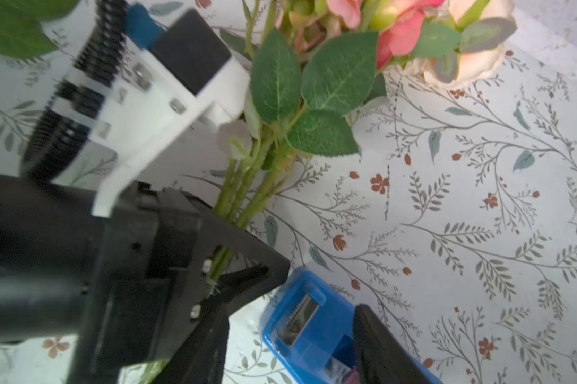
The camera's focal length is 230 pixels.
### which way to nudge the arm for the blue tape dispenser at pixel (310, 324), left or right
Right, judging by the image.

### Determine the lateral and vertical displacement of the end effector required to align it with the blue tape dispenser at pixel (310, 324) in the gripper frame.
You'd move 1.1 cm right and 4.5 cm down.

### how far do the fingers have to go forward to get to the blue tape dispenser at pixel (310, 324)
2.9 cm from the fingertips.

